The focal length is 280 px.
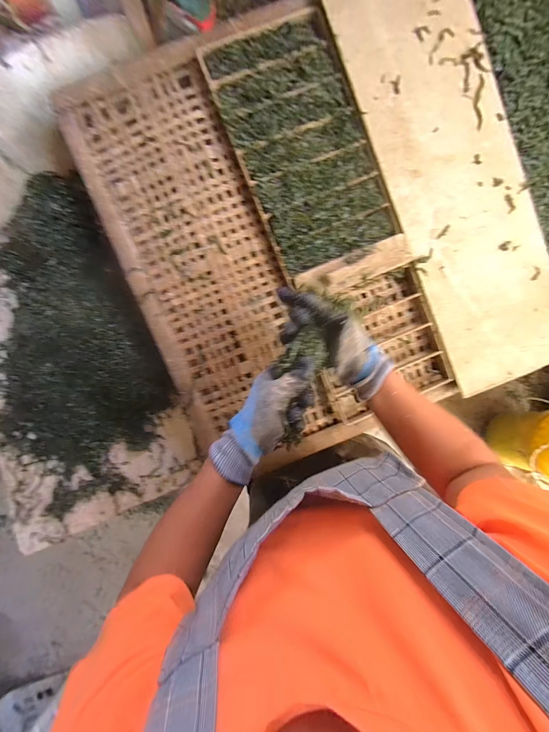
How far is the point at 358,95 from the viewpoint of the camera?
1.601 feet

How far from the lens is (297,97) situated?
498 mm

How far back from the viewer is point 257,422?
32.4 cm

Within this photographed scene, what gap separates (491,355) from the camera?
54.5 centimetres

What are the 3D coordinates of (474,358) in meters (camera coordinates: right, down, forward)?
(0.388, -0.015, 0.544)

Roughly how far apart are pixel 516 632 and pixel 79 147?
2.647ft

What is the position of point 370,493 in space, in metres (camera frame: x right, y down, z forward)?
(0.079, 0.104, 0.230)

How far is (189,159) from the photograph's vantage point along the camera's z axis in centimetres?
51.3

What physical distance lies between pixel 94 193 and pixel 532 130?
31.96 inches

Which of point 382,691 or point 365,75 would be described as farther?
point 365,75

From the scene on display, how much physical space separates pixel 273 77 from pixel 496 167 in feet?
1.403

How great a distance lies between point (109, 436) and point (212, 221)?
51.6cm

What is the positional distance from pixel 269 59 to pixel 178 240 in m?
0.347

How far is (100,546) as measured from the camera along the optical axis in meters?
1.268

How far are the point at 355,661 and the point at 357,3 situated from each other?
84.5 centimetres

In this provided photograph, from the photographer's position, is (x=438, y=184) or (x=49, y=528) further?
(x=49, y=528)

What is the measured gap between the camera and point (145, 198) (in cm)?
52.3

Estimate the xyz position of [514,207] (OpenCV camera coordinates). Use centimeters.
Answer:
(43.5, -28.8, 50.9)

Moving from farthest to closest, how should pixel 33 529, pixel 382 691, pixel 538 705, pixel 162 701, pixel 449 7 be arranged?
pixel 33 529
pixel 449 7
pixel 162 701
pixel 382 691
pixel 538 705

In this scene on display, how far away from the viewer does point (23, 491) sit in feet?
1.999

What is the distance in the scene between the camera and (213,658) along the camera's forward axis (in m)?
0.182

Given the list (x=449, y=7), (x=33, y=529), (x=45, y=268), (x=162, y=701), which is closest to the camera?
(x=162, y=701)

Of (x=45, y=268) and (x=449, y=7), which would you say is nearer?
(x=449, y=7)
